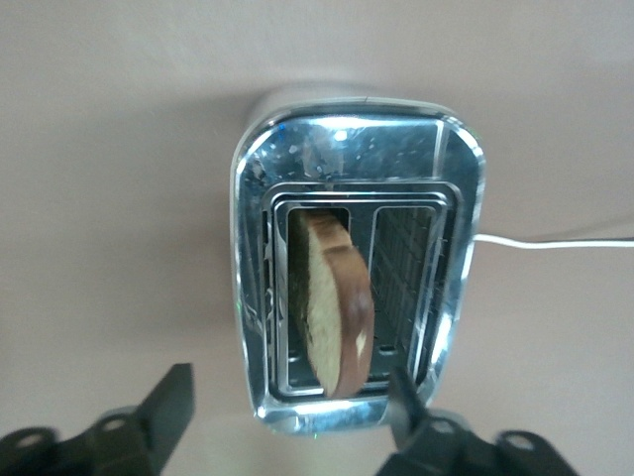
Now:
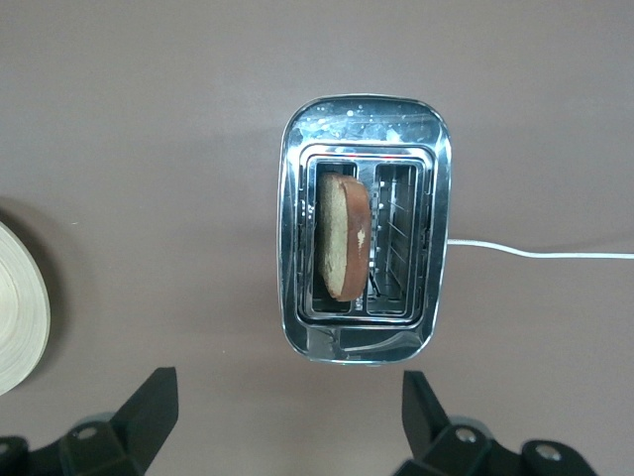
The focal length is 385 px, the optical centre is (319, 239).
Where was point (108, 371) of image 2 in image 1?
[35, 401]
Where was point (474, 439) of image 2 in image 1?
on the gripper
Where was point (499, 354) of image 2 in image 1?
[482, 344]
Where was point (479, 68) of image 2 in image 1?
[495, 12]
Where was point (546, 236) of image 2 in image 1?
[546, 223]
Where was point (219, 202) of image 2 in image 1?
[147, 202]
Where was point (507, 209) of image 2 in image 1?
[508, 195]
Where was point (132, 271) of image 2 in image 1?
[41, 291]
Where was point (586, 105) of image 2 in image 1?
[619, 64]
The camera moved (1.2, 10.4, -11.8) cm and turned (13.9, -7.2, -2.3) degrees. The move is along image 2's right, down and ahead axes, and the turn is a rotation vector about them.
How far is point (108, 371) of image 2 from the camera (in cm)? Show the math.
Same point in image 1: (35, 401)
Lens distortion: small
Without the rotation = (35, 401) rotated by (-13.9, 7.2, 2.3) degrees = (64, 493)
Parallax in y = 493 - 371 = 122 px
Pixels from centre = 493 - 239 = 254 px
Depth = (focal length · move down - pixels from centre · move ahead) / parallax = (385 · 10.4 - 254 · (-11.8)) / 122 = (4004 - (-2997.2)) / 122 = 7001.2 / 122 = 57.4 cm
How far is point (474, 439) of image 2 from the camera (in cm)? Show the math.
Same point in image 1: it moves with the camera, so can't triangulate
Depth ≈ 10.1 cm
